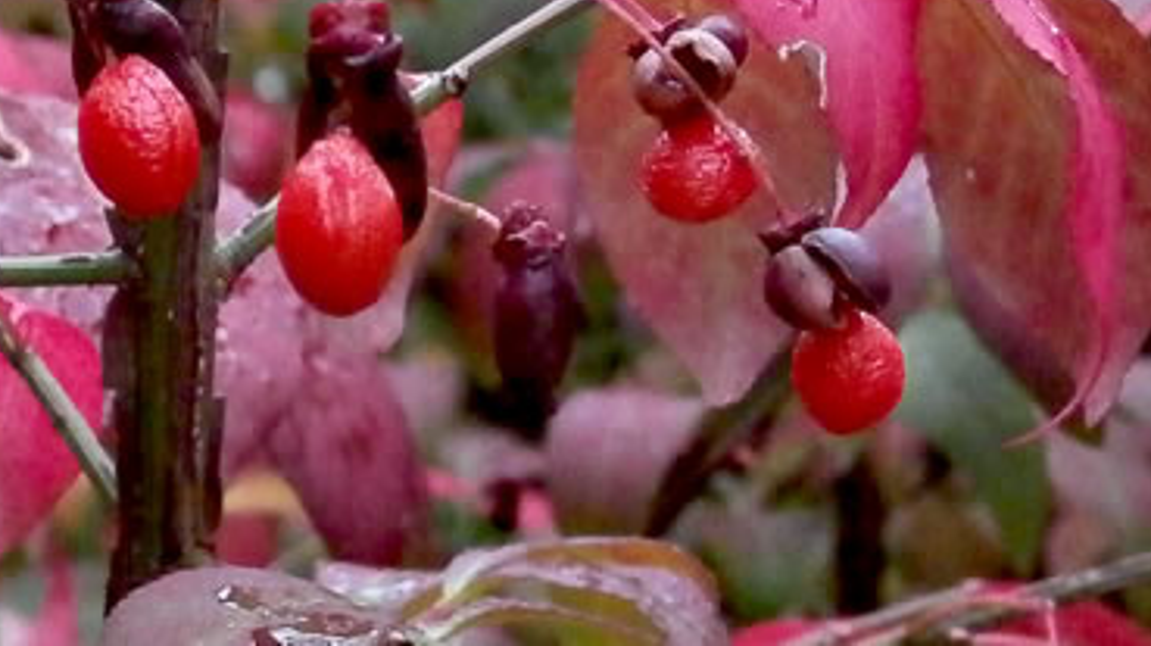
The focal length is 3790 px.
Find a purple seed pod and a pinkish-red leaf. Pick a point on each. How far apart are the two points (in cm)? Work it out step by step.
Purple seed pod: pixel (534, 304), depth ≈ 18.9 cm
Pinkish-red leaf: pixel (1046, 160), depth ≈ 19.7 cm
Offset in the image plane ≈ 2.8 cm
Depth offset = 19.7 − 18.9 = 0.8 cm
Total distance = √(offset in the image plane² + depth offset²) = √(2.8² + 0.8²) = 2.9 cm
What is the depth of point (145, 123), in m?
0.17
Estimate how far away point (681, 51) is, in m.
0.18
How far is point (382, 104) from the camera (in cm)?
17.0
